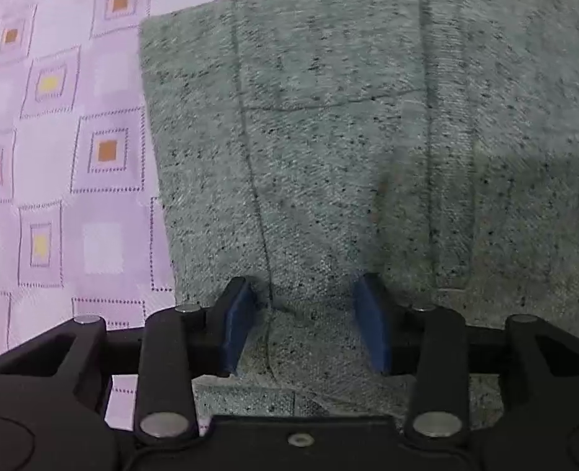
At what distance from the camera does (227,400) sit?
0.154m

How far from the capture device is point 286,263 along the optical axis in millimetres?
145

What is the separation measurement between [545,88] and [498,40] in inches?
0.86

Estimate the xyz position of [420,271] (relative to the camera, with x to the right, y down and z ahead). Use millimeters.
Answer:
(41, 12, 141)

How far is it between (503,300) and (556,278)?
2.0 cm

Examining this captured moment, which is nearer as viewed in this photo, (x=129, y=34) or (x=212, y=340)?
(x=212, y=340)

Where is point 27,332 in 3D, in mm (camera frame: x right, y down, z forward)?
(-125, 50, 194)

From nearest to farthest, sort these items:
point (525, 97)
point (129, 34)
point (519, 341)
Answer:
point (519, 341) → point (525, 97) → point (129, 34)

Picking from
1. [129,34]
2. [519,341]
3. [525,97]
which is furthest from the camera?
[129,34]

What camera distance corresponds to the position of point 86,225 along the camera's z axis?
193mm

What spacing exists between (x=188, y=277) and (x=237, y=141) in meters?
0.048

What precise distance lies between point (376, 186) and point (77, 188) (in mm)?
137

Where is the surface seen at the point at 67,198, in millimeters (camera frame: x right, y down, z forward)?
(-103, -15, 197)

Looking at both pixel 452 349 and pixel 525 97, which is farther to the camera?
pixel 525 97

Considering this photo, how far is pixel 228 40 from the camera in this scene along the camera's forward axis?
146mm

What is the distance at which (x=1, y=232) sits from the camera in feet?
0.674

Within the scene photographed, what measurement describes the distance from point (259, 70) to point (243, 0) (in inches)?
1.11

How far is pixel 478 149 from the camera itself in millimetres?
132

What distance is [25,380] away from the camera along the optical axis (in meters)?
0.069

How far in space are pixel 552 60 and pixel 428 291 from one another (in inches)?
3.40

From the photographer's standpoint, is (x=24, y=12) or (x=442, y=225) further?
(x=24, y=12)

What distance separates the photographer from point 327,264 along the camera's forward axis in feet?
0.470

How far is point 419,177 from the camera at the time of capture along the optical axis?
13.6 centimetres
